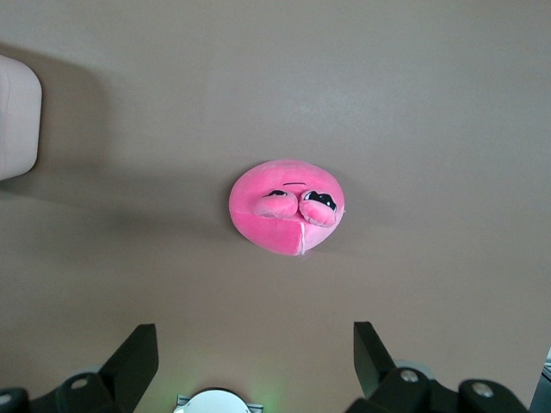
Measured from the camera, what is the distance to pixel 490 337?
0.69 meters

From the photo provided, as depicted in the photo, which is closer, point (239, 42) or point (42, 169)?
point (239, 42)

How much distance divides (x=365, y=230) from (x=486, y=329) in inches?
13.59

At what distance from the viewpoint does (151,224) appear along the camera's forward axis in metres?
0.63

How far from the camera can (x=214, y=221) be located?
63.3cm

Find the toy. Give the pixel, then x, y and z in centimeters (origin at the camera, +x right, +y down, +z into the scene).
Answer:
(287, 218), at (1.5, 1.4, 47.0)

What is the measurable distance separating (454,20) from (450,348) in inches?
24.96

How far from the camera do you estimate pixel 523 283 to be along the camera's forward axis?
667 millimetres

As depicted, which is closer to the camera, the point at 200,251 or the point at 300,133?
the point at 300,133

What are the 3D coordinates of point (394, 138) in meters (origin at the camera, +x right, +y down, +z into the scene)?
(0.213, -0.125, 0.604)

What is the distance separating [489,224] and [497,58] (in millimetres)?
303

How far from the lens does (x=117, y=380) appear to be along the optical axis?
0.12 meters

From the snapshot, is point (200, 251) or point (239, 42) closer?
point (239, 42)

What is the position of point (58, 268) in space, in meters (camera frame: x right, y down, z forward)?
(-0.431, 0.120, 0.649)

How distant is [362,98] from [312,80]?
0.309 ft

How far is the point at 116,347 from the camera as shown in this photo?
0.69 metres

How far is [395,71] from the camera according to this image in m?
0.58

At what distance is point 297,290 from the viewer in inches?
26.18
